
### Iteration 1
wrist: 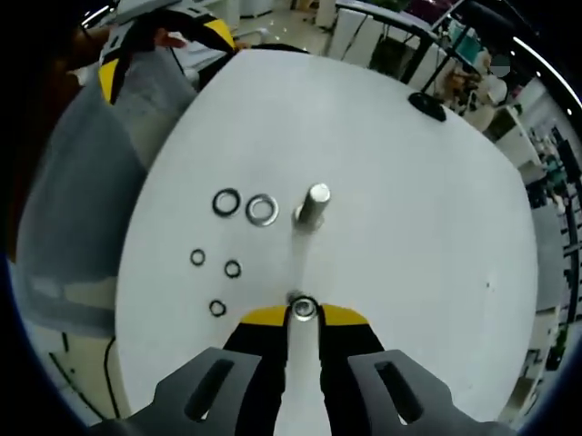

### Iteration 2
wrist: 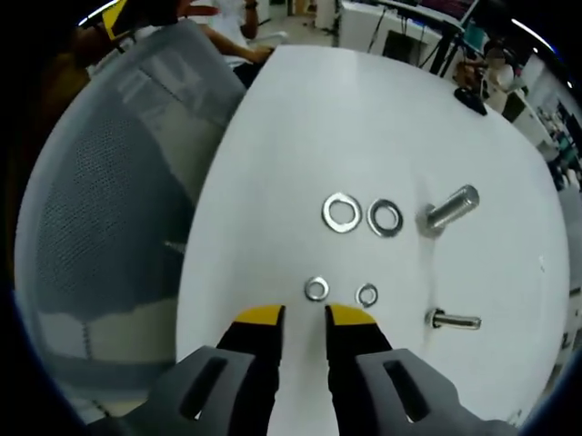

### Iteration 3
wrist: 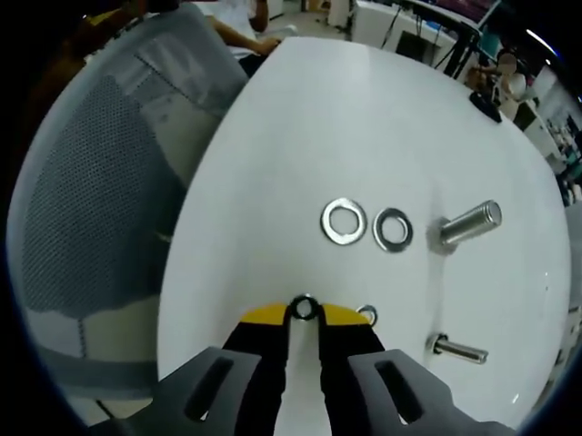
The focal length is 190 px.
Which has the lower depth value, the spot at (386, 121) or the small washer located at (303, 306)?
the small washer located at (303, 306)
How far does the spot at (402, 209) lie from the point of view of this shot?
142 mm
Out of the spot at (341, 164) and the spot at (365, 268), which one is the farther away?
the spot at (341, 164)
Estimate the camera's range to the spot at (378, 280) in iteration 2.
141 mm
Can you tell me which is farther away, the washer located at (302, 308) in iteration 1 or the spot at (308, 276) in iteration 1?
the spot at (308, 276) in iteration 1
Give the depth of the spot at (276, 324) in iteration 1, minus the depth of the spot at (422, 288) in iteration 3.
-42 mm
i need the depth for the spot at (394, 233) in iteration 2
153 mm
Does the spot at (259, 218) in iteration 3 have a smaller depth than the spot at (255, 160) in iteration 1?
yes
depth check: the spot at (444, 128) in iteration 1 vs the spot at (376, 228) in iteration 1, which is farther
the spot at (444, 128) in iteration 1
